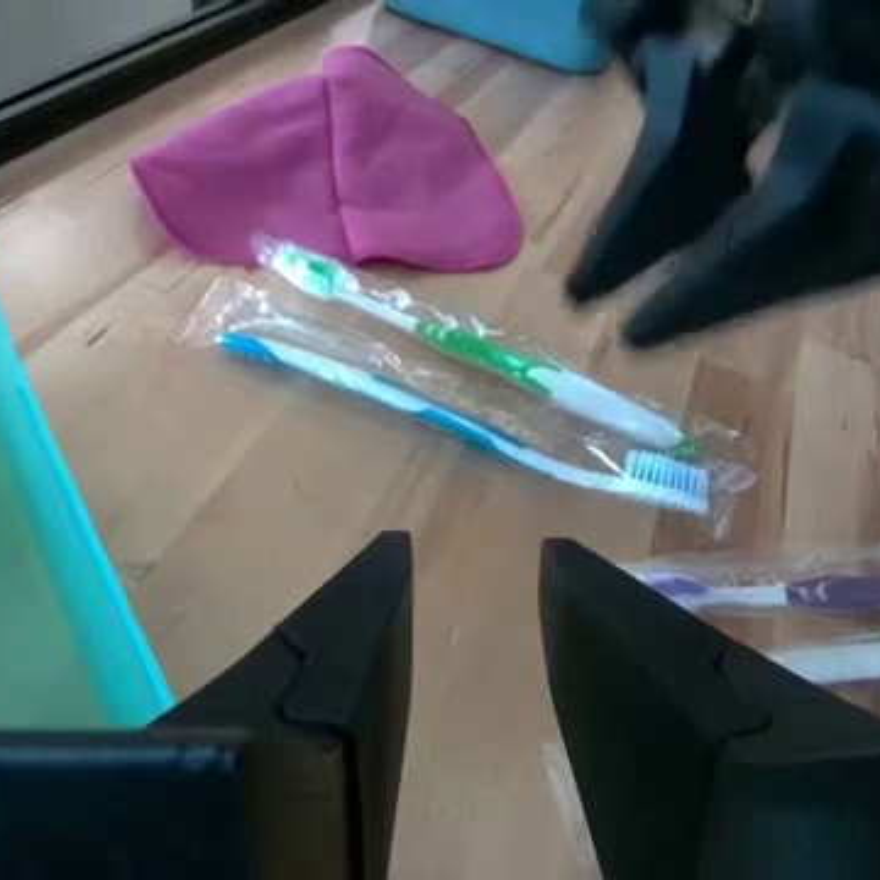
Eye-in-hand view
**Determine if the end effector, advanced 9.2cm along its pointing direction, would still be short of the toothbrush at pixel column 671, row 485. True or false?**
True.

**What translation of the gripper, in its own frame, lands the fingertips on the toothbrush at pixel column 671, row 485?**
0.082m to the right / 0.052m down / 0.160m forward.

